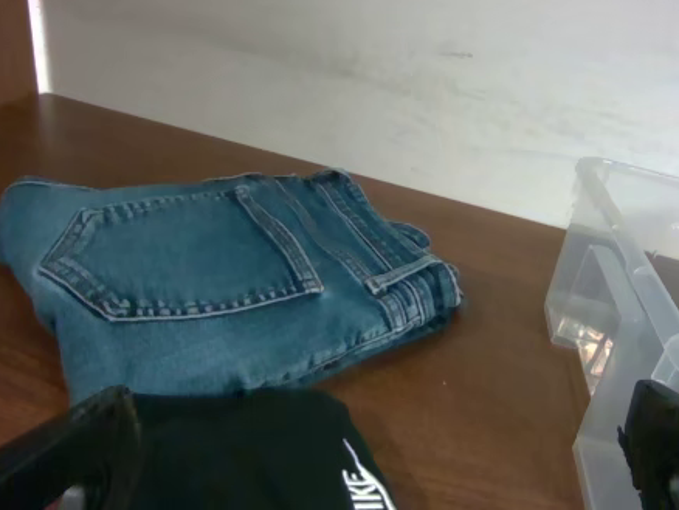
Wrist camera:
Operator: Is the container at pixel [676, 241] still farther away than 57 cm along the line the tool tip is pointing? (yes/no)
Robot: no
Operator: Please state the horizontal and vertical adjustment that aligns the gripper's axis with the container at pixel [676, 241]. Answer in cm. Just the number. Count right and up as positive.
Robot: [25.2, -12.7]
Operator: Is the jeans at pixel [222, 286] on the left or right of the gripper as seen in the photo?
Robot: left
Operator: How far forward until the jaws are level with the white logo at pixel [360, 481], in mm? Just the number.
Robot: 86
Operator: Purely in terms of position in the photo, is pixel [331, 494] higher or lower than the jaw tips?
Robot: lower
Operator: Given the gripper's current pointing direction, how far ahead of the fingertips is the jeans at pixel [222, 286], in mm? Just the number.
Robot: 193
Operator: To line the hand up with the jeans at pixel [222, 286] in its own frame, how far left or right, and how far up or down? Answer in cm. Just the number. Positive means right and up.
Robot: [-10.2, -9.4]
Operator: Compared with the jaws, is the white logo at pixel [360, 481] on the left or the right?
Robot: left
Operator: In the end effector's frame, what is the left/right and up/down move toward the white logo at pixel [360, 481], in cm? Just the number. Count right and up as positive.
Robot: [-1.2, -13.2]
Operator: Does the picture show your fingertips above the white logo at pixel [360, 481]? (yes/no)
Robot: yes
